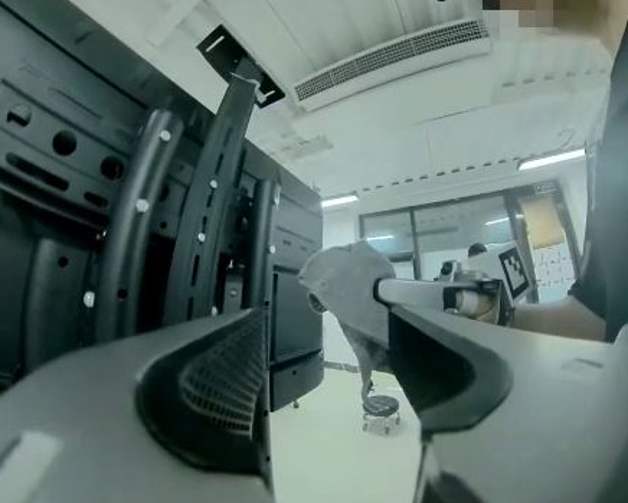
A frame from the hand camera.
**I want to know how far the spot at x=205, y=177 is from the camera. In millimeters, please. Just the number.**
323

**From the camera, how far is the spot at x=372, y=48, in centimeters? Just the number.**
96.7

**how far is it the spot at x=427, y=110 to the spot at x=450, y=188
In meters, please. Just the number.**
2.145

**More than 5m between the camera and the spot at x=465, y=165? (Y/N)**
N.

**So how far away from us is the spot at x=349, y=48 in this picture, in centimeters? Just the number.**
113.8

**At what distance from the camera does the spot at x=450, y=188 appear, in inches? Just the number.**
120.0

